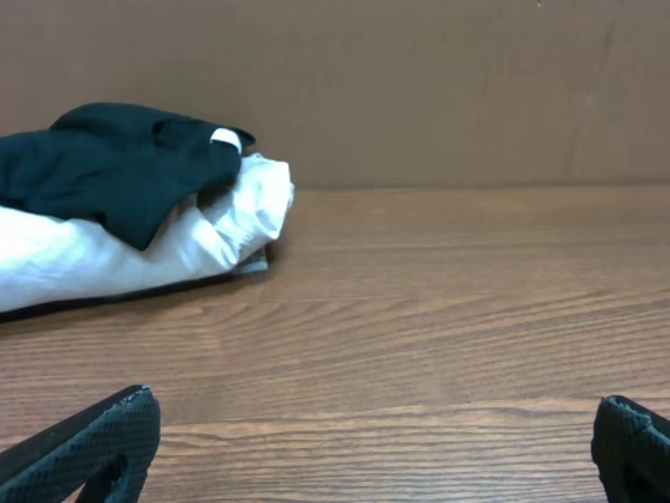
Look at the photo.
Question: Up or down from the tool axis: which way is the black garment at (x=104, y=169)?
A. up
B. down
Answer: B

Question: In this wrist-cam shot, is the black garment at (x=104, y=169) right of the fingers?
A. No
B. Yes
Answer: A

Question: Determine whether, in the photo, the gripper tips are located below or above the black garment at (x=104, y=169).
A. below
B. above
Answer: A

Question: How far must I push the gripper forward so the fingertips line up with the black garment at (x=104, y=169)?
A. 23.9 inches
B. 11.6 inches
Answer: B

